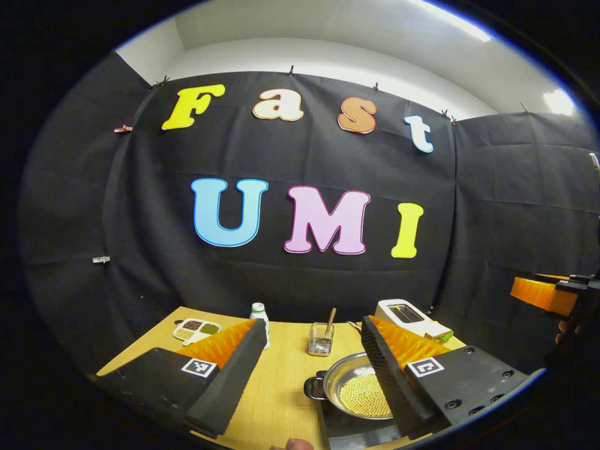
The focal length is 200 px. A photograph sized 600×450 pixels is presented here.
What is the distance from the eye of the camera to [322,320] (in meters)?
0.832

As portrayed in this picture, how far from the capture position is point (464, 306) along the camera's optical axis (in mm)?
679

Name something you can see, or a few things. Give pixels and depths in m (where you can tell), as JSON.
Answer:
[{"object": "small white bottle", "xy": [259, 312], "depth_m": 0.527}, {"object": "spoon", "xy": [330, 317], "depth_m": 0.587}, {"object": "wooden table", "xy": [282, 400]}, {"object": "black induction cooktop", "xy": [351, 430]}, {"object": "shallow steel pot", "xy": [351, 382]}, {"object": "sandwich", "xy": [442, 334], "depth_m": 0.453}]

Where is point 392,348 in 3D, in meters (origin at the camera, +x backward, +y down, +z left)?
(-0.084, 0.080, -0.051)

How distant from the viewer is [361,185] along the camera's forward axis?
0.829 m

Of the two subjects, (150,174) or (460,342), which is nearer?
(460,342)

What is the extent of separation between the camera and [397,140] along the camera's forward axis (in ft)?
2.756

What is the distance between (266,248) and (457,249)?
962 millimetres

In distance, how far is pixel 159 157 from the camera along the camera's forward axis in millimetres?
746

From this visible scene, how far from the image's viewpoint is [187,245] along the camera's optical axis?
0.762m

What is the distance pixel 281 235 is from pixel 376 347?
2.387ft

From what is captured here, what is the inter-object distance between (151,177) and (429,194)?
53.60 inches

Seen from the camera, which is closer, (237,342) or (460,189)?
(237,342)

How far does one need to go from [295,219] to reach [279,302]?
0.421 m

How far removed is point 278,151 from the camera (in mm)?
807

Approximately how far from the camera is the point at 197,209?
0.775m

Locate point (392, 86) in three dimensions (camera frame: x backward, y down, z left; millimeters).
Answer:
(-856, -988, -549)

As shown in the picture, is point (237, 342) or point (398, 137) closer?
point (237, 342)
